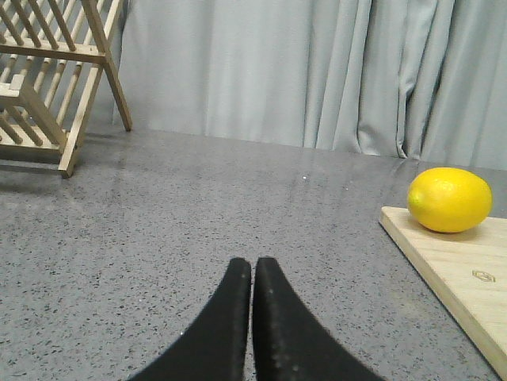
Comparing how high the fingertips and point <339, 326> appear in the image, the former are higher.
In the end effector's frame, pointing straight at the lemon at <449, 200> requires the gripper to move down.
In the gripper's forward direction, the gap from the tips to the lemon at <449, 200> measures 23.5 cm.
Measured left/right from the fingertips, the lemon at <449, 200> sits 18.6 cm right.
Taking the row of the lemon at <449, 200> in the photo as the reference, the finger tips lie below it.
